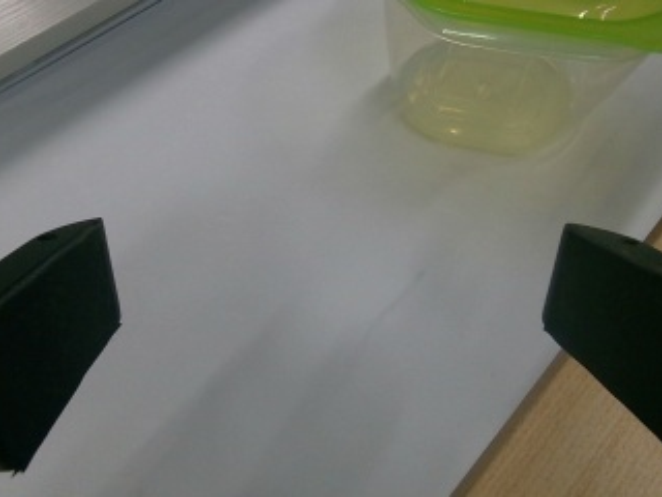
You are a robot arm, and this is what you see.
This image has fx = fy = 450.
Operator: How far is the spot at pixel column 404, row 145 located from the spot at pixel column 512, row 390 in cm? A rough figure will do.
Robot: 10 centimeters
Operator: Is the spot at pixel column 404, row 145 or is the spot at pixel column 512, row 390 the farther one from the camera?
Robot: The spot at pixel column 404, row 145
Operator: Distance of the spot at pixel column 133, row 44 from camera < 50 centimeters? Yes or no?
Robot: Yes
